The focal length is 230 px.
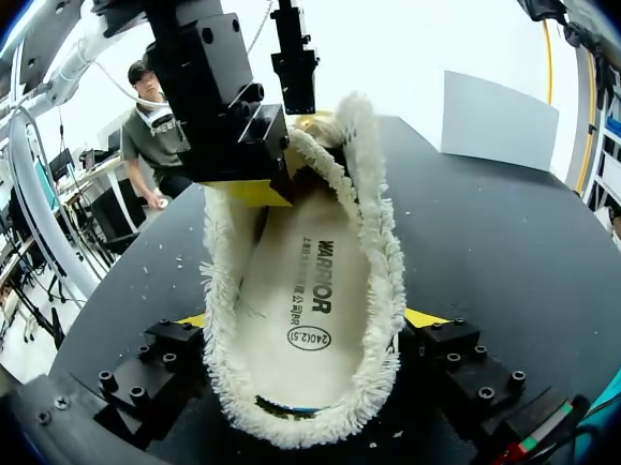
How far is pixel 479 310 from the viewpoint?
0.337 ft

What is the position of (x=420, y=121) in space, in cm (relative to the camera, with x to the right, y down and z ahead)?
(23.3, -23.6, 39.9)

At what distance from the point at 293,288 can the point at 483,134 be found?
0.386 metres

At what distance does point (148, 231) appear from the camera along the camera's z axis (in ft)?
0.698

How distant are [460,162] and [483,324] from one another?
27.6 cm

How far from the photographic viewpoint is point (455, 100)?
9.90 inches

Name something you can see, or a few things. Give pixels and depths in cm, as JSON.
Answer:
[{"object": "pale insole", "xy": [304, 299], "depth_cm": 9.7}]

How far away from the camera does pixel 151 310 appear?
12.7 cm

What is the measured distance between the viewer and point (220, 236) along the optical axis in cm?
9.1

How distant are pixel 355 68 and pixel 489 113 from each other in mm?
672

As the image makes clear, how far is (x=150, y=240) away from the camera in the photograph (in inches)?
7.79

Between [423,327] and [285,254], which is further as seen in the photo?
[285,254]

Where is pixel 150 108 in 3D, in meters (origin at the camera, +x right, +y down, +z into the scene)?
(-0.831, -0.638, 0.825)

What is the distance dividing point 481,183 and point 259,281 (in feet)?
0.919

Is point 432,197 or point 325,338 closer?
point 325,338

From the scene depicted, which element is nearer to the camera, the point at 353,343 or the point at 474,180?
the point at 353,343

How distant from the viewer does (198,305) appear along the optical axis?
0.424ft

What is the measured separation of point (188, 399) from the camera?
0.177 feet
